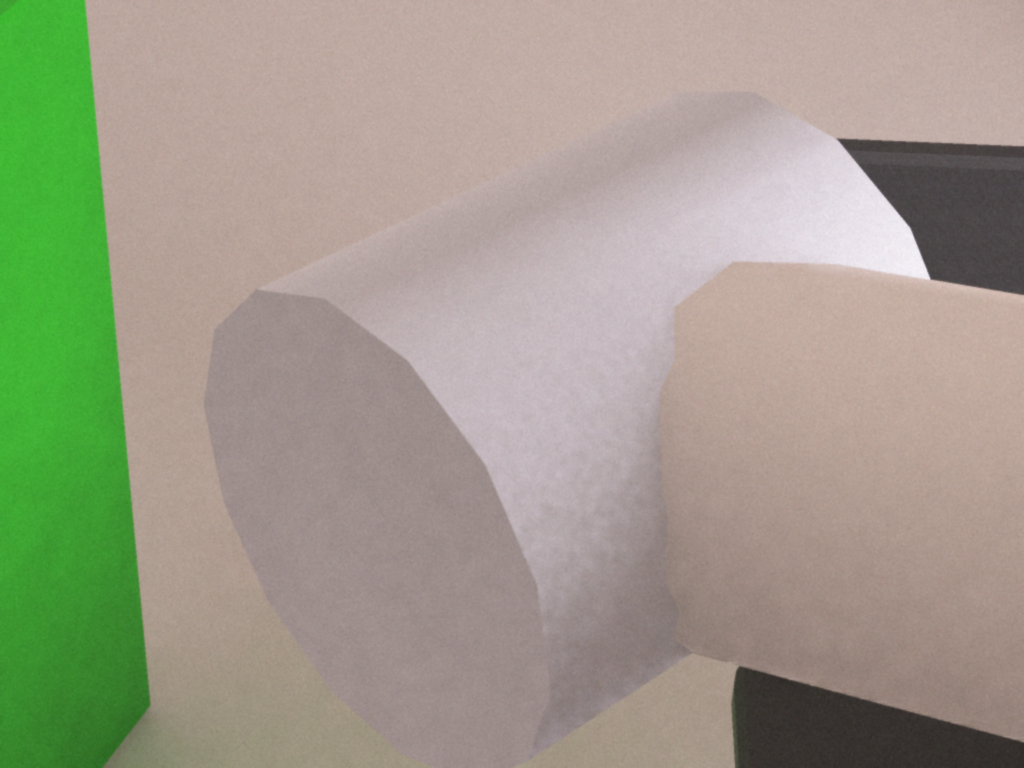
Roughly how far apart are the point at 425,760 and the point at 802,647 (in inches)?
3.41

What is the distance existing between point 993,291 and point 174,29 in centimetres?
269.6

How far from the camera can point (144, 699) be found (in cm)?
208.9

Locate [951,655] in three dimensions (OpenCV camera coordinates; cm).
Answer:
(7.6, 4.7, 40.6)

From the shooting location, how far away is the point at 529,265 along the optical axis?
0.436 meters

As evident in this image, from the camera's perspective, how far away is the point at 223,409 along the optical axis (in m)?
0.475

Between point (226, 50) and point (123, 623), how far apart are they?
1.187 m

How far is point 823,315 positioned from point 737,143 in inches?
2.24

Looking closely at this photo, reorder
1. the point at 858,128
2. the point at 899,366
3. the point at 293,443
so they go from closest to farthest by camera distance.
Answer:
1. the point at 899,366
2. the point at 293,443
3. the point at 858,128

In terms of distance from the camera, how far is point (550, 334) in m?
0.426

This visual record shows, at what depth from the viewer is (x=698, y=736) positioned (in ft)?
6.897

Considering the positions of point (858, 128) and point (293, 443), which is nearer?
point (293, 443)

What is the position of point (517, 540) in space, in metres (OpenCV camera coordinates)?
(0.001, 0.027, 0.409)

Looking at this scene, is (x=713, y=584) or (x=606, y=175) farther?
(x=606, y=175)

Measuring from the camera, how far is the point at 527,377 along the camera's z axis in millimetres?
419

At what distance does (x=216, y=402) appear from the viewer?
47.6 centimetres

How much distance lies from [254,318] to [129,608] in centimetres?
159.6

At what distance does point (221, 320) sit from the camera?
2.562 metres

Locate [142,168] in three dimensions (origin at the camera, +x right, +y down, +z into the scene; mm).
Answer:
(-439, -256, 2790)

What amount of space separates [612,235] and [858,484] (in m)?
0.071

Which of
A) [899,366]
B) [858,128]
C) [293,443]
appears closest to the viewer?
[899,366]

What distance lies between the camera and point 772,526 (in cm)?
41.7

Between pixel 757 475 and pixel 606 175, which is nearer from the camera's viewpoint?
pixel 757 475
